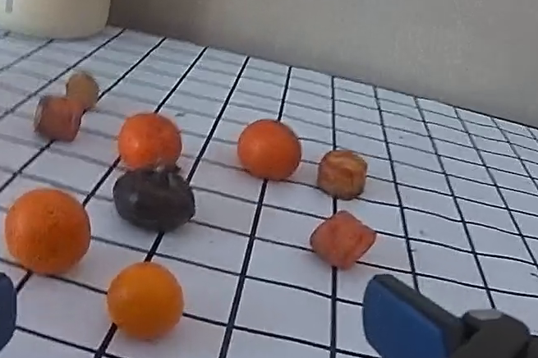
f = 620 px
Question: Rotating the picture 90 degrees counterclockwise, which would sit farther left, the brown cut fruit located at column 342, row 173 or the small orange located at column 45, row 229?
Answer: The brown cut fruit.

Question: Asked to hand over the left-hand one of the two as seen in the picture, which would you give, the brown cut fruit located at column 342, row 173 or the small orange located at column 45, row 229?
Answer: The small orange.

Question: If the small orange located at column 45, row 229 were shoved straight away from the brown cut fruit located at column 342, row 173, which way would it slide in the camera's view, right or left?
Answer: Left.

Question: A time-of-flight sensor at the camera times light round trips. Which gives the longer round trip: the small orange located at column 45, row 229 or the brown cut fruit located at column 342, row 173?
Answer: The brown cut fruit.

